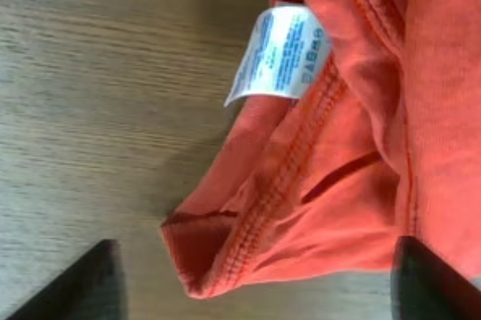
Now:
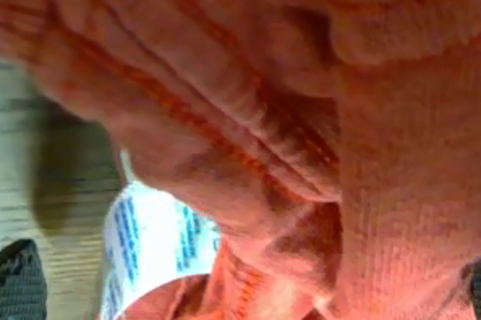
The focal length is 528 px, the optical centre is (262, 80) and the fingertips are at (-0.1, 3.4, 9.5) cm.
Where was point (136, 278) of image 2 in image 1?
[254, 77]
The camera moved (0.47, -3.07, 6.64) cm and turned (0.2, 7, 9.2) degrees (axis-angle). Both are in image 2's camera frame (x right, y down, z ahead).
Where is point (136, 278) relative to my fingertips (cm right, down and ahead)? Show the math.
In image 1: (254, 77)
Lens distortion: small
With the camera's turn undone = (254, 77) rotated by (-0.2, -7, -9.2) degrees = (189, 85)
Parallax in y = 85 - 278 = -193 px
Pixels from centre = 85 - 80 = 5 px
Depth = (focal length * move down - pixels from centre * move ahead) / parallax = (528 * (-3.07) - 5 * 6.64) / (-193) = (-1620.96 - 33.2) / (-193) = -1654.16 / (-193) = 8.6 cm
Right of the camera = (x - centre x) * depth / focal length = (136 - 262) * 8.6 / 528 = -2.1 cm
Down from the camera = (y - centre y) * depth / focal length = (278 - 80) * 8.6 / 528 = 3.2 cm
Offset = (right, down, depth) - fingertips = (-2.1, 3.2, 8.6) - (-0.1, 3.4, 9.5) = (-2.0, -0.2, -0.9) cm
If I closed now, would that point be between the fingertips? yes
